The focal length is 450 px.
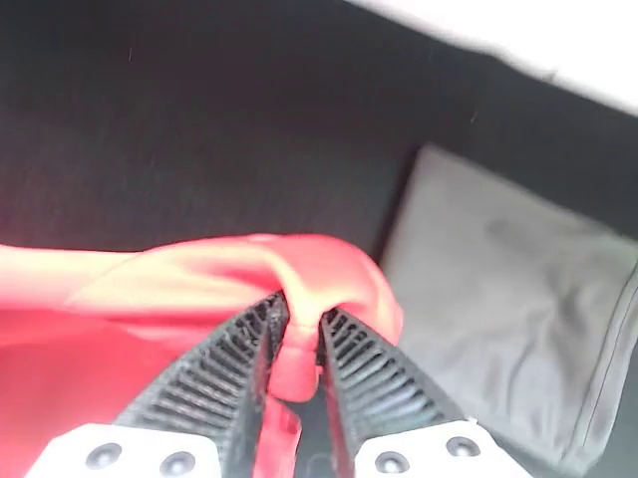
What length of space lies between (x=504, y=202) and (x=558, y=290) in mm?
73

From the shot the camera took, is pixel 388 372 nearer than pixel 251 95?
Yes

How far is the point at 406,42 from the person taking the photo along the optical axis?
34.3 centimetres

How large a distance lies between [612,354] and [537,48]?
0.727ft

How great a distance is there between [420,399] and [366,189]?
0.768 feet

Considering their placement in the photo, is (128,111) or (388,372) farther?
(128,111)

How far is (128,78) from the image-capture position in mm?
306

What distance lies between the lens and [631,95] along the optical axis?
337 mm

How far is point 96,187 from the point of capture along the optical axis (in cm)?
28.8

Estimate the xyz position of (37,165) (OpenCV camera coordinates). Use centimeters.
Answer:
(-17.3, -4.2, 28.5)

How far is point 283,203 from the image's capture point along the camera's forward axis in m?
0.30

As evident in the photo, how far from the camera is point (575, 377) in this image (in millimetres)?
307

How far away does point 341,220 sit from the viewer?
307 mm

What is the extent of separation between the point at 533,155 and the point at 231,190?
223 millimetres

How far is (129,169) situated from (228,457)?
9.96 inches

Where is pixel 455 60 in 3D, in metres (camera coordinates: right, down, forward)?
(0.108, -0.132, 0.347)

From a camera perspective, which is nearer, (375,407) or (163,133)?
(375,407)

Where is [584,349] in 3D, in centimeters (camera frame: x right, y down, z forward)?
(18.7, 8.0, 31.4)

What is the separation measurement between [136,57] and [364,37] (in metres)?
0.16

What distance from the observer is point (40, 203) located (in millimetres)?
281

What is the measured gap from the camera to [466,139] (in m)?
0.33
